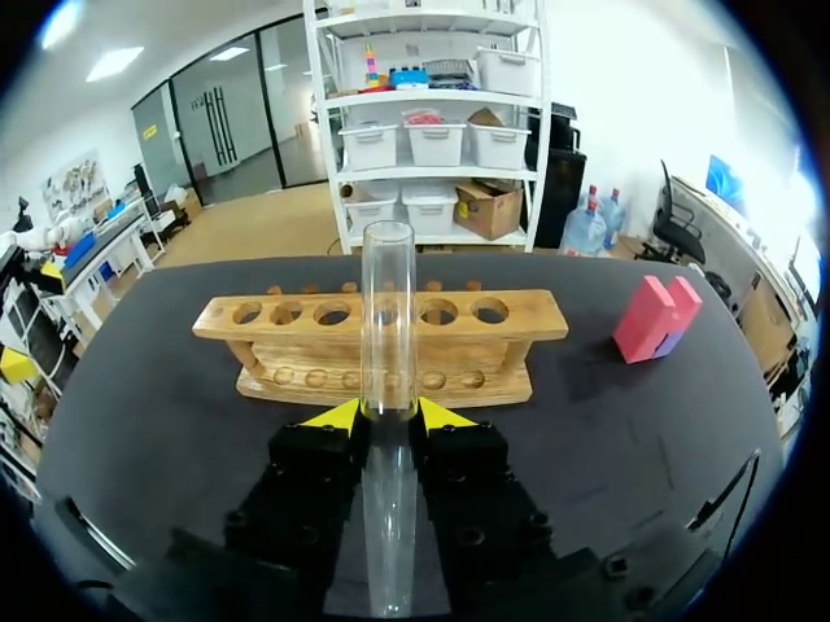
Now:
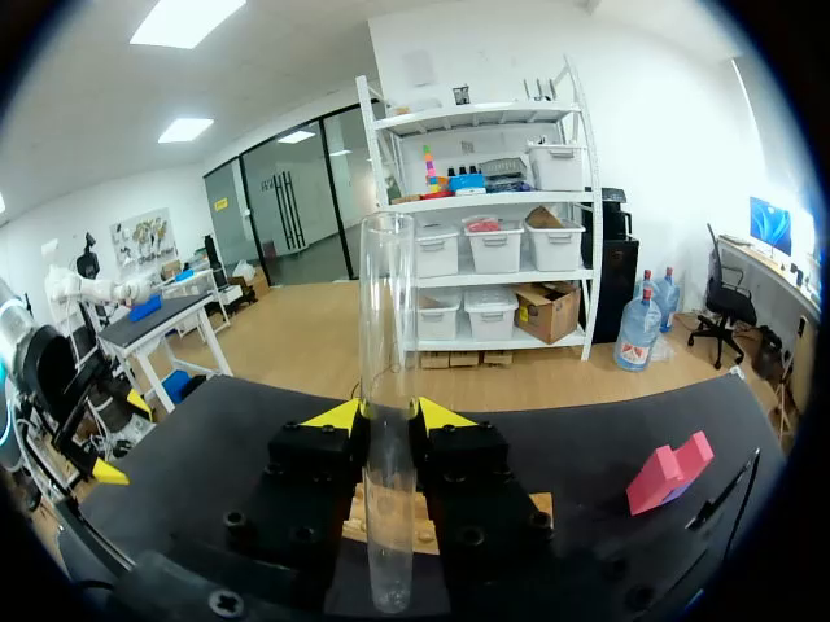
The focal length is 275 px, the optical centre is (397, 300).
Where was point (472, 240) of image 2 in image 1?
[412, 132]
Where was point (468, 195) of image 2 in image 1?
[410, 89]
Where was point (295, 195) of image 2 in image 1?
[226, 110]
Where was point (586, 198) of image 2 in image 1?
[535, 105]
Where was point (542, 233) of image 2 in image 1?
[486, 130]
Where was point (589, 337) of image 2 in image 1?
[531, 238]
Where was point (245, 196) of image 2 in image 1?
[175, 118]
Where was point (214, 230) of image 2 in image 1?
[144, 158]
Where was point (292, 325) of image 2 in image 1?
[226, 240]
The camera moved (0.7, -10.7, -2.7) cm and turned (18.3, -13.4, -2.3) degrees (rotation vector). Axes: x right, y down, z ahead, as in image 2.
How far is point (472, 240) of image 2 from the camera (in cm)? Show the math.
Same point in image 1: (412, 132)
Lens distortion: too large to triangulate
Estimated depth ~ 132.6 cm
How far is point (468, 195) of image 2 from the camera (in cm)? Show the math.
Same point in image 1: (410, 89)
Lens distortion: too large to triangulate
Estimated depth ~ 126.4 cm
